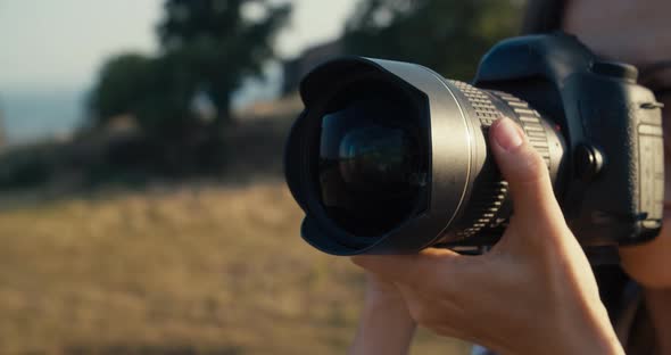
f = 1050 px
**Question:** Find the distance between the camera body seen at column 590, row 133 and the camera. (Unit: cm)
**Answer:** That's 58.3 cm.

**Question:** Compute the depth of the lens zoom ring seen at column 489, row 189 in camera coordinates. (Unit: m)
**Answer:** The depth is 0.524 m.

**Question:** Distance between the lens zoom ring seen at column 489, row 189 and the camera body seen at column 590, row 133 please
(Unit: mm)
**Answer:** Around 92 mm.

